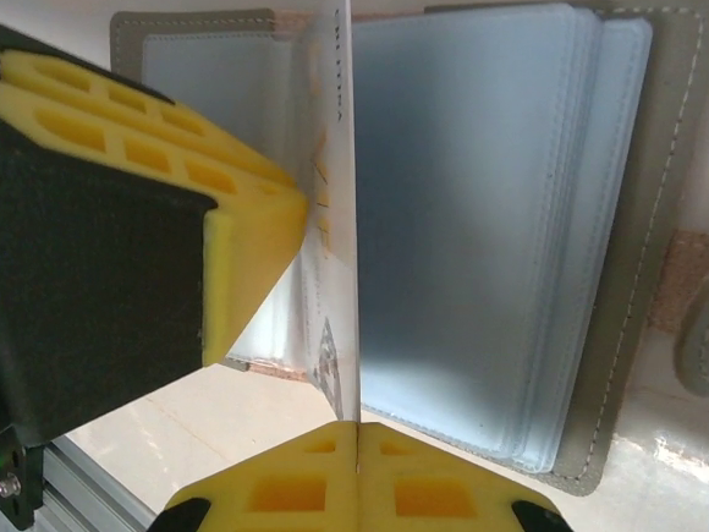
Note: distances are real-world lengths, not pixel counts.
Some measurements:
The vector from pixel [520, 301] to pixel [696, 60] has a length of 5.7 centimetres.
When pixel [214, 412] and pixel [696, 60] are compared by camera distance, the farther is pixel [214, 412].
The distance between the lens and pixel [520, 301] is 10.7 centimetres.
Between pixel [203, 107] and pixel [25, 174], the nearer to the camera turns out to be pixel [25, 174].
The photo places pixel [457, 464] at a depth of 7.3 centimetres.
